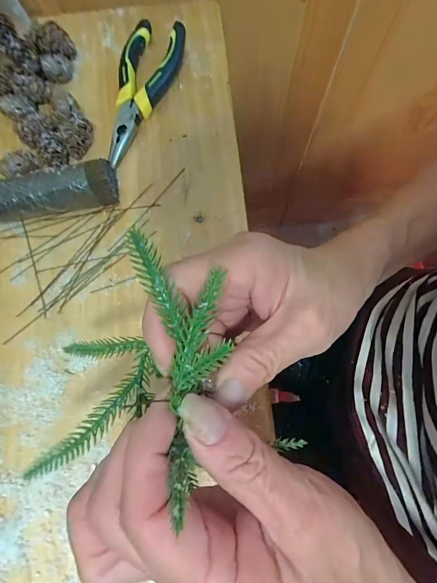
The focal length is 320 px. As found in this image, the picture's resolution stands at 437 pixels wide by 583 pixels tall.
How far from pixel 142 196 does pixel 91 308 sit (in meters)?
0.106

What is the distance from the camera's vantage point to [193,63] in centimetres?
31.2

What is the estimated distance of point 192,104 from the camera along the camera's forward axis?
0.999ft

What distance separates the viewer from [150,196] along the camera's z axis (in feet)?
0.922

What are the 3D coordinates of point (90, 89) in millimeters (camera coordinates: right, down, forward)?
(-124, -196, 311)

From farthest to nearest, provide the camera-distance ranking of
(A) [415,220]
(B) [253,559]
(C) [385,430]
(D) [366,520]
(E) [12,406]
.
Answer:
(C) [385,430], (E) [12,406], (A) [415,220], (D) [366,520], (B) [253,559]

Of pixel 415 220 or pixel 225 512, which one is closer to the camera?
pixel 225 512

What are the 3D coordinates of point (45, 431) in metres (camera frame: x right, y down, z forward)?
(-0.127, 0.103, 0.235)

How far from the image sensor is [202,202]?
277 mm

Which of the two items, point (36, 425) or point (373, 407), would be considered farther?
point (373, 407)

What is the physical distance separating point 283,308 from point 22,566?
248 mm

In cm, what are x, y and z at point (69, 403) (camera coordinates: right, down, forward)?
(-11.1, 8.4, 23.9)

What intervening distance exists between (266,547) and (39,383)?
20.3cm

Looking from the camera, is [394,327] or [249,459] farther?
[394,327]

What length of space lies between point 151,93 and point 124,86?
0.077 ft

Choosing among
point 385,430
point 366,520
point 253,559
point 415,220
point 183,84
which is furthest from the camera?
point 183,84

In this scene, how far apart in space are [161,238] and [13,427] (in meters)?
0.182

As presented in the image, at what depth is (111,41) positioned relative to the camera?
1.063 feet

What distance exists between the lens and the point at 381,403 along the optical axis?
0.282 meters

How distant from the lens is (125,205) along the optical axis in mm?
280

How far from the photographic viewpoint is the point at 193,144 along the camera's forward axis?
0.965 feet

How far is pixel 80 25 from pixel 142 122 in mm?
143

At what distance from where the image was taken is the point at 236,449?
11.6 cm
